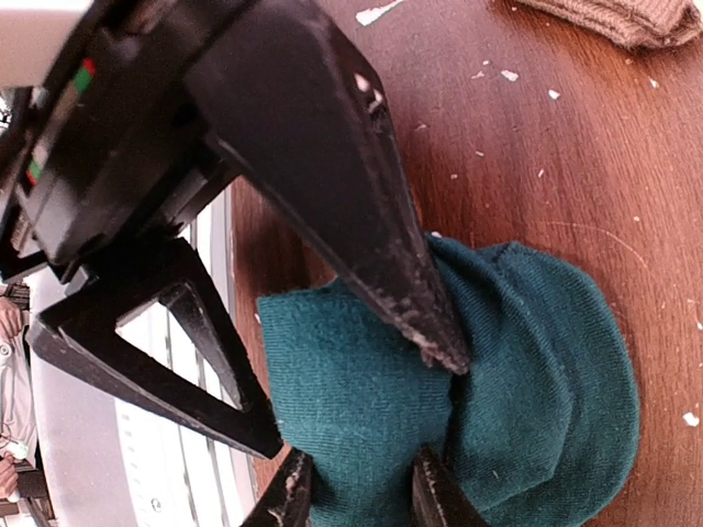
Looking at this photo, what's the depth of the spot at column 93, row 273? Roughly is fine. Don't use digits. Three inches.
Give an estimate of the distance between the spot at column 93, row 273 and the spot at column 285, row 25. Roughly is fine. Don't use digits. Three inches.
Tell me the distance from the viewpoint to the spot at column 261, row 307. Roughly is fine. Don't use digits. Three inches.
